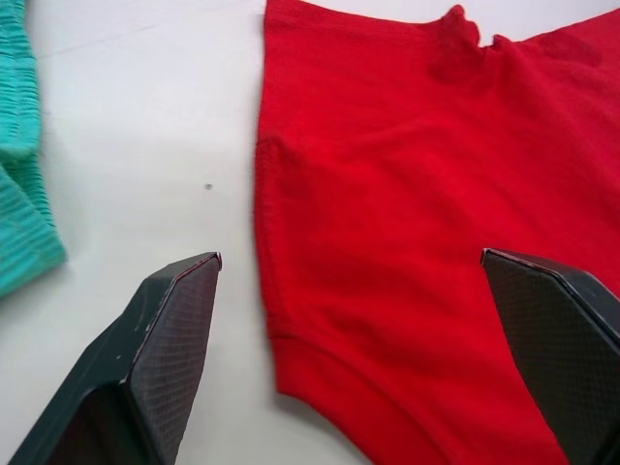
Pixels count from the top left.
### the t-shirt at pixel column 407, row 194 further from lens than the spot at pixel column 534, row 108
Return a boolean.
False

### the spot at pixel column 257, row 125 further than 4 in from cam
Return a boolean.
True

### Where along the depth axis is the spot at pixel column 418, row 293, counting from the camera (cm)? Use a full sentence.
The distance from the camera to the spot at pixel column 418, row 293 is 14.9 cm.

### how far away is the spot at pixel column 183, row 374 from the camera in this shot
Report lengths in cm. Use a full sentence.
The distance from the camera to the spot at pixel column 183, row 374 is 7.2 cm.

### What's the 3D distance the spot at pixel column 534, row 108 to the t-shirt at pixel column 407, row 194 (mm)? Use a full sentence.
As the crow flies, the spot at pixel column 534, row 108 to the t-shirt at pixel column 407, row 194 is 106 mm.

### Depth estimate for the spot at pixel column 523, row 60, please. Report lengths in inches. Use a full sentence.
The range from the camera to the spot at pixel column 523, row 60 is 9.1 in.

